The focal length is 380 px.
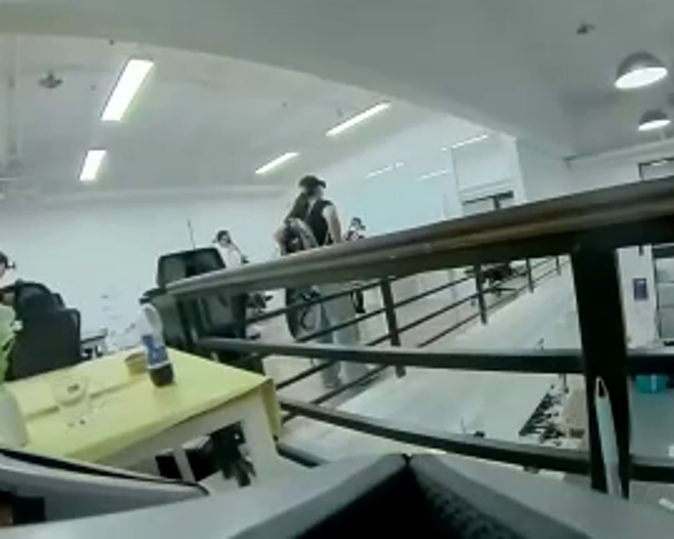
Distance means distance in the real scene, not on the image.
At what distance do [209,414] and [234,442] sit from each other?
38.58 inches

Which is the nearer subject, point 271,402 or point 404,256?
point 404,256

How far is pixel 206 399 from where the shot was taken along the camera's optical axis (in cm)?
80.1

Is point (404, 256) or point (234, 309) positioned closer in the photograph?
point (404, 256)

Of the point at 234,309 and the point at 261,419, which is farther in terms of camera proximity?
the point at 234,309

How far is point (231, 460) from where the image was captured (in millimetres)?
1615

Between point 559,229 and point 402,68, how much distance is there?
2600 mm

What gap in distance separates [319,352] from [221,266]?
3.907 ft

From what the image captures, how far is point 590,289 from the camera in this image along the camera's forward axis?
439 mm

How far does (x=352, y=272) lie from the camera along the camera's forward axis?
2.513ft

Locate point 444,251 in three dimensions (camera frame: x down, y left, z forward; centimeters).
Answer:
(-2.9, -17.3, 59.1)

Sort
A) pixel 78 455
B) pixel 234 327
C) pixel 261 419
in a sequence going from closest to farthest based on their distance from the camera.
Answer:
pixel 78 455
pixel 261 419
pixel 234 327

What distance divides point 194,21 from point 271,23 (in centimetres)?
45.2

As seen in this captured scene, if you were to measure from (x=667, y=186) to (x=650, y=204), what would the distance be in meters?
0.030

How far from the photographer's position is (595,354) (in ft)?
1.454

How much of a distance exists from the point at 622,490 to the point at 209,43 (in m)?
2.250

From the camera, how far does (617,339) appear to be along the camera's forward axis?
1.371ft

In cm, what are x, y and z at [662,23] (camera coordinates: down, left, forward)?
(-273.2, -338.7, 272.3)

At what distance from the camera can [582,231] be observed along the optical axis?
0.425m

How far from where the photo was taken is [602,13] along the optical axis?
2.816 m

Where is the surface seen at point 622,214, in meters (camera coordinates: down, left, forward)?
(-0.070, -0.347, 0.380)

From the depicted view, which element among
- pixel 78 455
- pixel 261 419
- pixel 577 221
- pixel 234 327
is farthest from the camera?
pixel 234 327

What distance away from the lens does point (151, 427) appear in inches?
28.29
